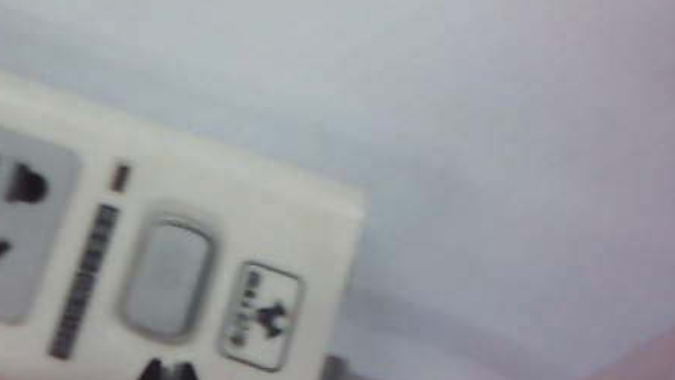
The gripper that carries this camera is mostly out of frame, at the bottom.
Operator: How far are the fingers' ends from the grey rocker button at (x=161, y=280)? Tell me briefly.
Robot: Something like 3.6 centimetres.
